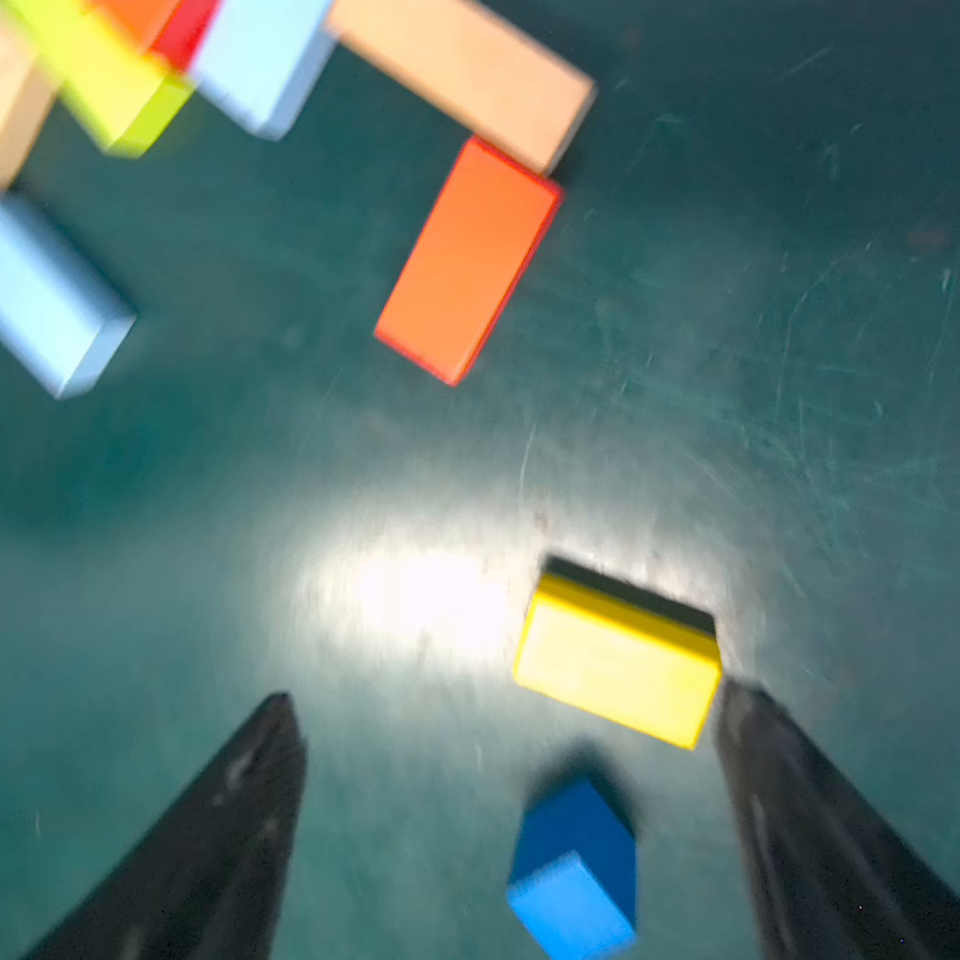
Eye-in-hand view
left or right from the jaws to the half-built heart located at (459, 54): left
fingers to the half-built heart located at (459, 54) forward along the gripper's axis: 13cm
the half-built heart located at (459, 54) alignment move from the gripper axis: left: 2cm and up: 9cm
